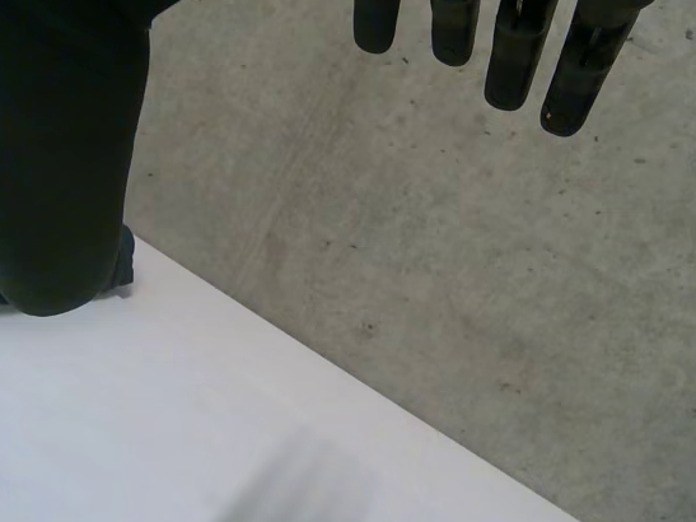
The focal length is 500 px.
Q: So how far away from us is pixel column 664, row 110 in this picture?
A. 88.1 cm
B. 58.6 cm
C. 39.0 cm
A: B
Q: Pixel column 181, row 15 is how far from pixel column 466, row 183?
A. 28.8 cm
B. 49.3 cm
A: B
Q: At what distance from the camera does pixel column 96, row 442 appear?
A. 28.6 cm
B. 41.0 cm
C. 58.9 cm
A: B
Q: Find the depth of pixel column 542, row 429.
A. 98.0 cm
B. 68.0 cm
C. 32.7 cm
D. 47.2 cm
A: B
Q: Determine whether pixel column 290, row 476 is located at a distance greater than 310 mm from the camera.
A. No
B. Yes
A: B
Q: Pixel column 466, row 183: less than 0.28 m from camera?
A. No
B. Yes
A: A
